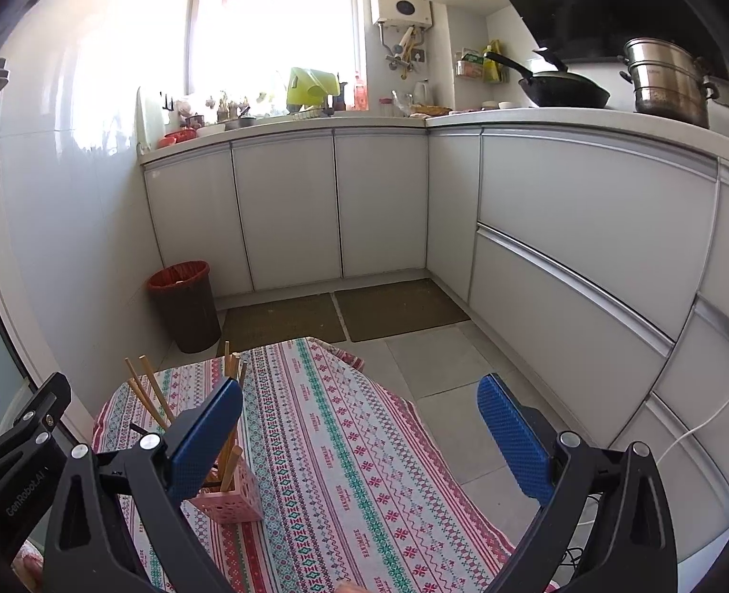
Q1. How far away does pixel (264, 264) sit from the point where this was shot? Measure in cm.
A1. Approx. 120.8 cm.

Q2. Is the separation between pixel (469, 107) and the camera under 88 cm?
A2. No.

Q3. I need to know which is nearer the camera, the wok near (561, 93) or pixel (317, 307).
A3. The wok near (561, 93).

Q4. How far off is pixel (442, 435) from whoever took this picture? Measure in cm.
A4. Approx. 68.3 cm.

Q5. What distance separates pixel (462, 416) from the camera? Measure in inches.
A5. Approx. 28.8 in.

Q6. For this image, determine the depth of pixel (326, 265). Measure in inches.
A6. Approx. 50.5 in.

